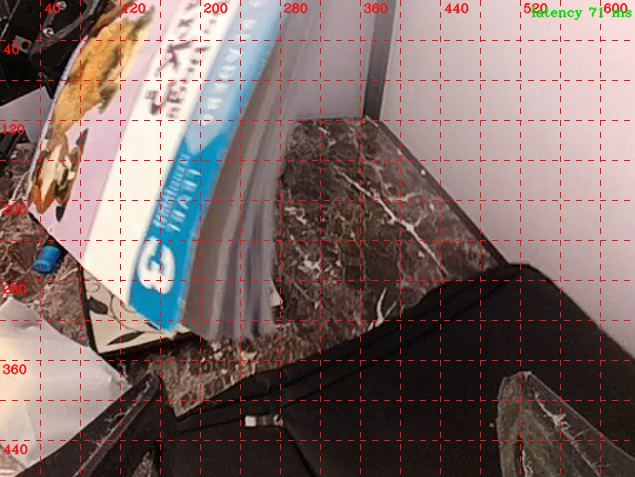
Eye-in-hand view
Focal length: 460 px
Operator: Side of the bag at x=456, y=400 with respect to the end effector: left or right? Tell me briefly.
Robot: Right.
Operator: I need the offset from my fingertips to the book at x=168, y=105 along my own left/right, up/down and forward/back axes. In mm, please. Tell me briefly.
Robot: Should be 44 mm left, 54 mm up and 47 mm forward.
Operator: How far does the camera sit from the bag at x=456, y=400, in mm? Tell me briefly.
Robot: Its depth is about 330 mm.
